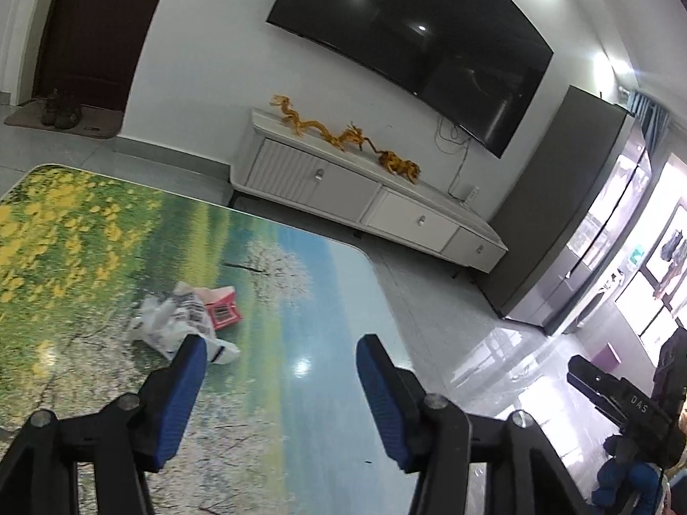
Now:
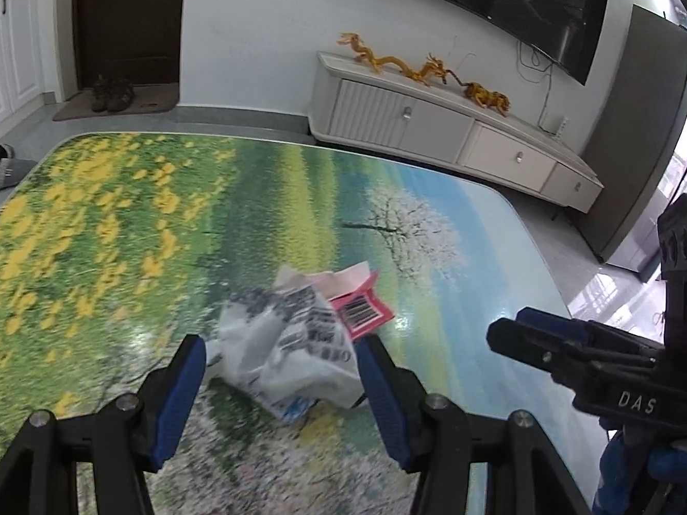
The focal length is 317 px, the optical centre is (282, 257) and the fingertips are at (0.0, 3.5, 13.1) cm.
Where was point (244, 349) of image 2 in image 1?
[153, 320]
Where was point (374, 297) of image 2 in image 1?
[233, 307]
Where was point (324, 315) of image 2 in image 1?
[197, 307]
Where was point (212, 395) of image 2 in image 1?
[134, 349]
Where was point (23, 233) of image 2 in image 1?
[10, 235]
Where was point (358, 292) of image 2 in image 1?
[223, 302]
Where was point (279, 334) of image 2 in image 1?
[173, 311]
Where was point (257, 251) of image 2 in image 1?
[167, 273]
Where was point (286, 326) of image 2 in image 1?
[177, 308]
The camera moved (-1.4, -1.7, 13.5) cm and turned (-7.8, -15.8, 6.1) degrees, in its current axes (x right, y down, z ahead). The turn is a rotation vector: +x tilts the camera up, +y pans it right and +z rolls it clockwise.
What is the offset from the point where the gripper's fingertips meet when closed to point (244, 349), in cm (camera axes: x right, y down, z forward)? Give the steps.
Match in image 1: (153, 320)
Lens distortion: too large to triangulate
Depth ~ 12.7 cm
Right of the camera = (x - centre x) * depth / focal length = (244 - 282) * 12.7 / 317 = -1.5 cm
Down from the camera = (y - centre y) * depth / focal length = (349 - 257) * 12.7 / 317 = 3.7 cm
From the fingertips = (right, down, depth) - fingertips = (-1.5, 3.7, 12.7) - (0.0, 3.5, 13.1) = (-1.5, 0.2, -0.4) cm
Would closing now pinch that exact spot? yes
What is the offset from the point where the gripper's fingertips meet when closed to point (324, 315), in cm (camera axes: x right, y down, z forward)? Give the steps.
Match in image 1: (197, 307)
Lens distortion: small
With the camera's turn undone = (197, 307) rotated by (7.8, 15.8, -6.1) degrees = (290, 266)
Disparity in y = 266 - 315 = -49 px
Pixels from centre = 266 - 257 = 9 px
Depth = (focal length * move down - pixels from centre * move ahead) / disparity = (317 * (-1.7) - 9 * 13.5) / (-49) = (-538.9 - 121.5) / (-49) = -660.4 / (-49) = 13.5 cm
Right of the camera = (x - centre x) * depth / focal length = (324 - 282) * 13.5 / 317 = 1.8 cm
Down from the camera = (y - centre y) * depth / focal length = (315 - 257) * 13.5 / 317 = 2.5 cm
From the fingertips = (right, down, depth) - fingertips = (1.8, 2.5, 13.5) - (0.0, 3.5, 13.1) = (1.8, -1.0, 0.4) cm
Would closing now pinch that exact spot? maybe
